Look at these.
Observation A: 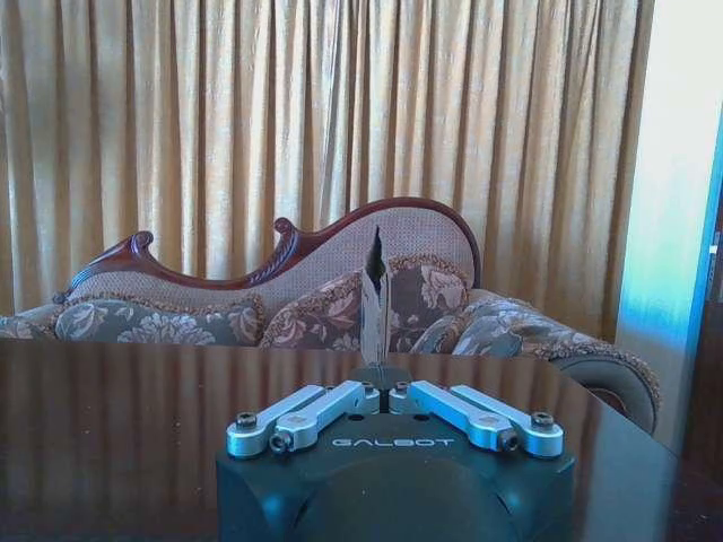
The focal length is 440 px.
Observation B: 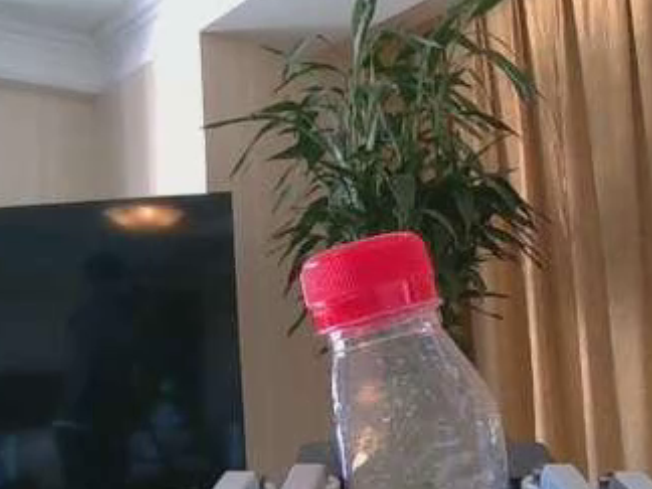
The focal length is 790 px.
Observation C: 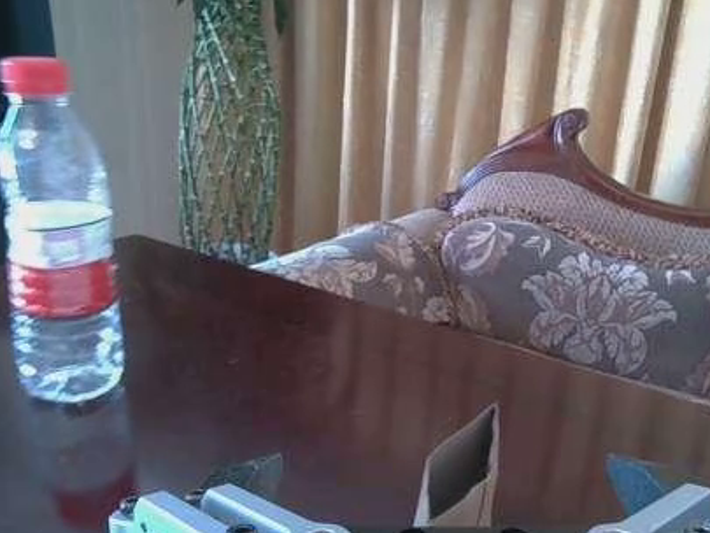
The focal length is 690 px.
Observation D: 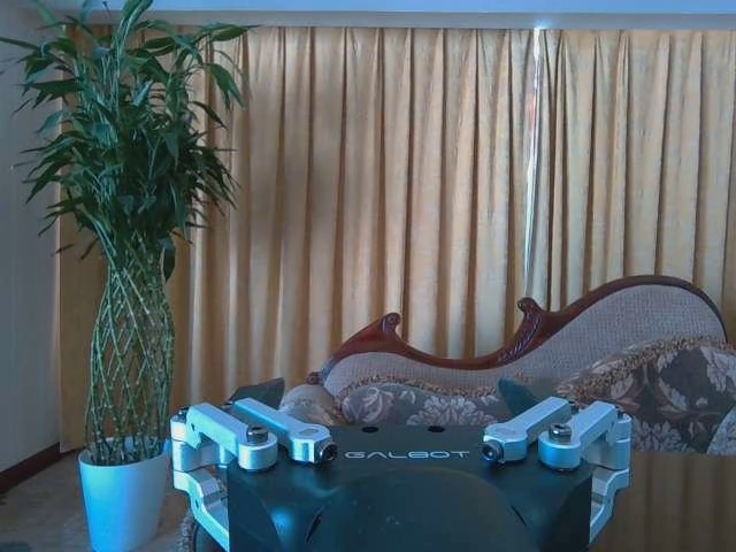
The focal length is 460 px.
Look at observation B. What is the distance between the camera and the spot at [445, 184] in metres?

2.09 meters.

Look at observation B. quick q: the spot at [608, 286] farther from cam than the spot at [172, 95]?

No.

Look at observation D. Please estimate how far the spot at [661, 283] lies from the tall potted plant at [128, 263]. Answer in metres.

2.11 meters.

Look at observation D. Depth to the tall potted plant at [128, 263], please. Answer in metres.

1.73 meters.

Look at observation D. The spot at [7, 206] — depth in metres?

2.12 meters.

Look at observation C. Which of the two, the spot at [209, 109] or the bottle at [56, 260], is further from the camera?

The spot at [209, 109].

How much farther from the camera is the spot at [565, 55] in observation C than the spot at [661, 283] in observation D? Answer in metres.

0.36 meters.

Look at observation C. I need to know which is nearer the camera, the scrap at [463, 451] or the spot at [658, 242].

The scrap at [463, 451].

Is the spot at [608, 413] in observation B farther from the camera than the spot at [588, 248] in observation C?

Yes.

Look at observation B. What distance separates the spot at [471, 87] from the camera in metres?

2.75 meters.

